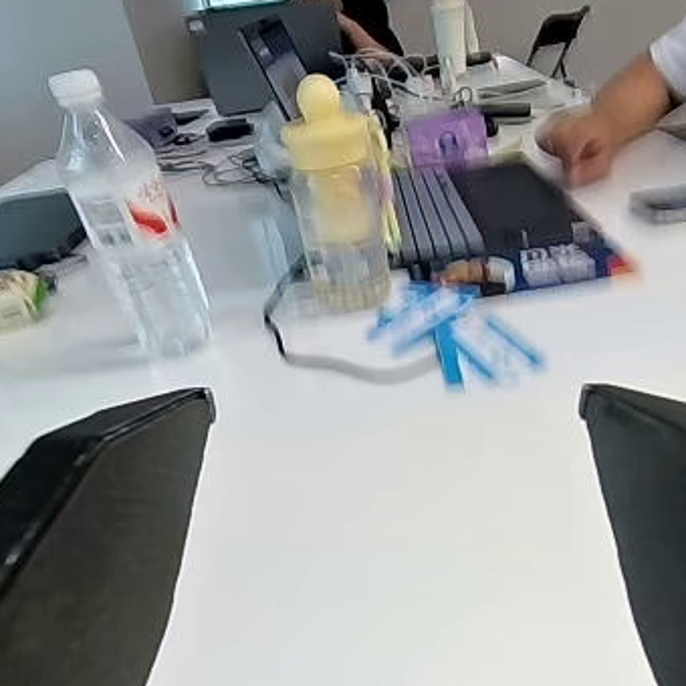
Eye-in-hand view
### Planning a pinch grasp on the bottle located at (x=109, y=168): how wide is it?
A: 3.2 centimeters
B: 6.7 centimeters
B

